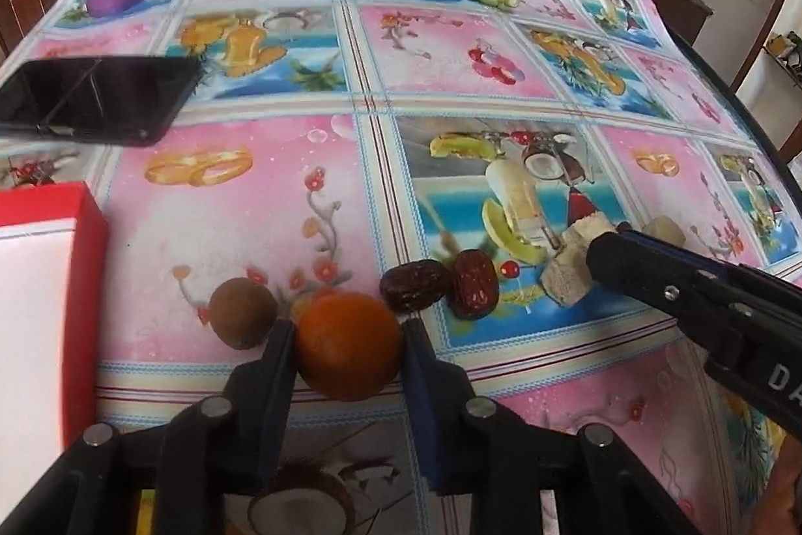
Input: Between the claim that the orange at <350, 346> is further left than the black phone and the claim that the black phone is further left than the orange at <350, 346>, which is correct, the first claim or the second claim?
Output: the second claim
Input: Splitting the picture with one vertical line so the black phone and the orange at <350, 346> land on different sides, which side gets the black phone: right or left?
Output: left
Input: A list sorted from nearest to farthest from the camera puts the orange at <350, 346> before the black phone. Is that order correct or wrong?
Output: correct
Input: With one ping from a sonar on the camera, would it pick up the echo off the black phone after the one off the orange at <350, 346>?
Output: yes
